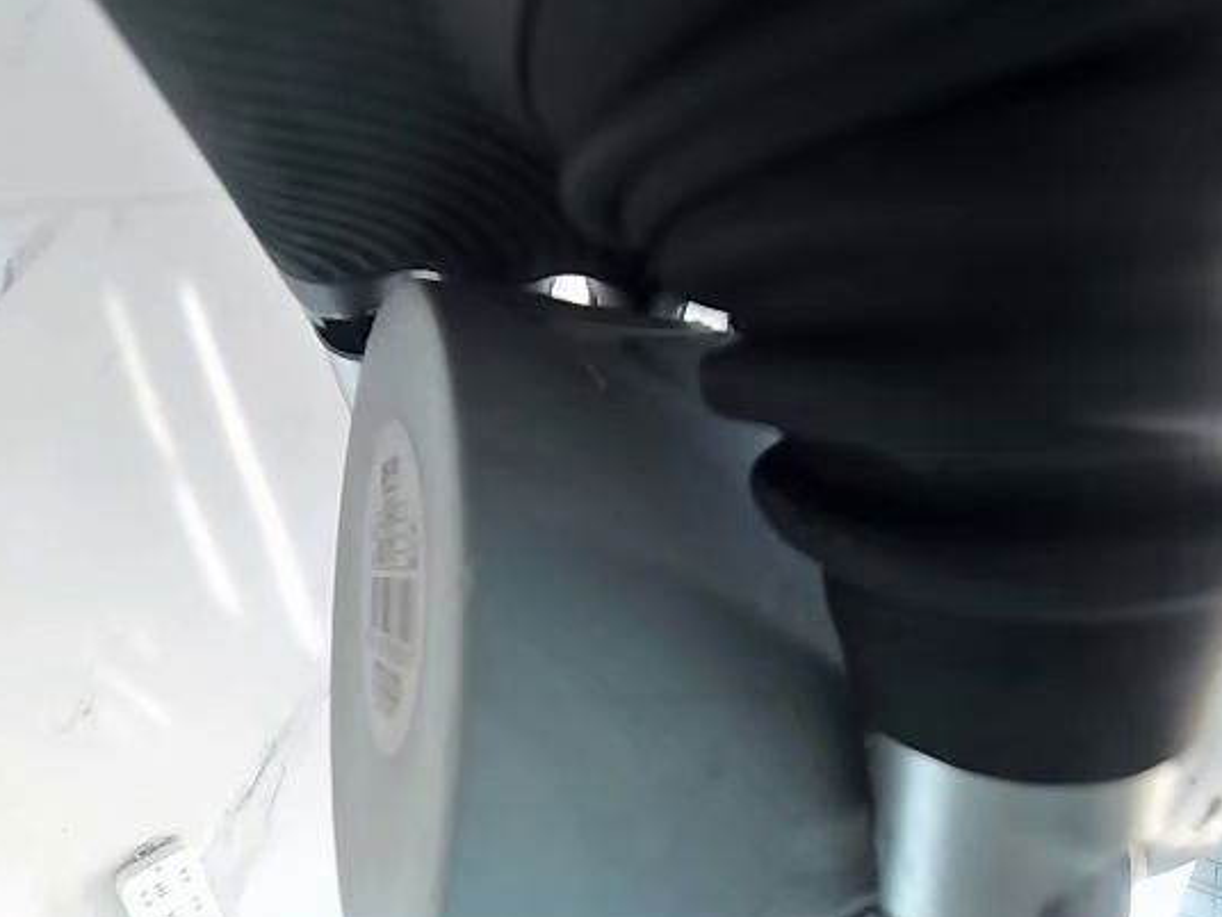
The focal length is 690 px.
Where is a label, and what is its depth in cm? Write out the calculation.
Position in the image: (393, 505)
Endpoints: (393, 754), (398, 423)
Apparent size = sqrt((398 - 393)**2 + (754 - 423)**2) = 331 px
Real size ~ 3.9 cm
Distance = focal length * real size / apparent size = 690 * 3.9 / 331 = 8.1 cm
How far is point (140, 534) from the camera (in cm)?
59.6
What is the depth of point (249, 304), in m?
0.61
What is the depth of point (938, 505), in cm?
5.7
